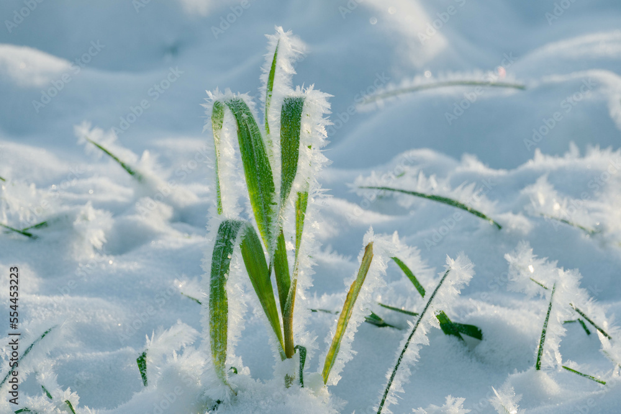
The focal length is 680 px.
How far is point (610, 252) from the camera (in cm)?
26.7
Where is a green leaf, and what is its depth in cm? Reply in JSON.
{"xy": [220, 282], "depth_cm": 17.8}
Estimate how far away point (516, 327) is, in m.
0.223
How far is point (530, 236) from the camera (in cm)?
28.1
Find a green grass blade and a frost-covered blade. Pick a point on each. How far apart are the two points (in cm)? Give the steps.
Green grass blade: pixel (294, 282), depth ≈ 18.8 cm
Frost-covered blade: pixel (348, 311), depth ≈ 19.0 cm
Difference across the image ≈ 1.7 cm
Depth difference = 19.0 - 18.8 = 0.2 cm
Straight-line distance = √(difference across the image² + depth difference²) = √(1.7² + 0.2²) = 1.7 cm
